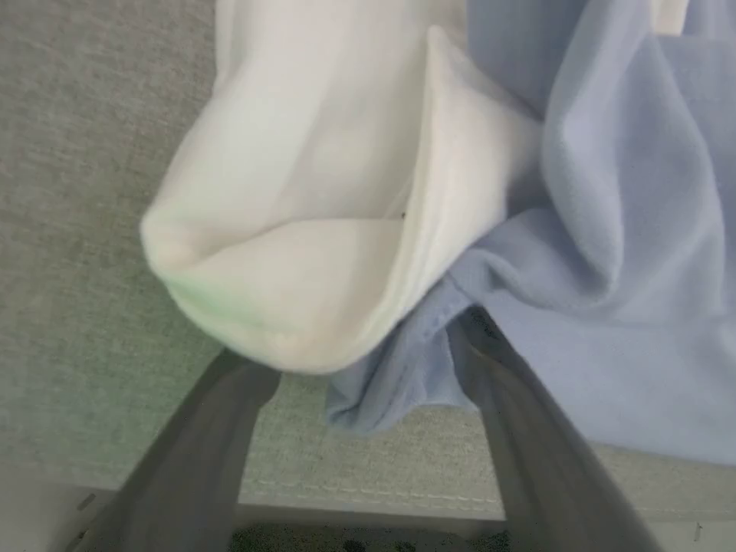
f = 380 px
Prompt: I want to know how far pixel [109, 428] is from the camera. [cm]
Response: 9.4 cm

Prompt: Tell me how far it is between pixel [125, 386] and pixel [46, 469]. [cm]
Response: 3.0 cm

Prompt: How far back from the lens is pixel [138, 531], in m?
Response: 0.049 m

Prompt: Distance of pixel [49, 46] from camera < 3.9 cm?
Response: Nope

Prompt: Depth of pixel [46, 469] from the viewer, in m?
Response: 0.091 m

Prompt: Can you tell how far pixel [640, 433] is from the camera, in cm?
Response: 14.8 cm

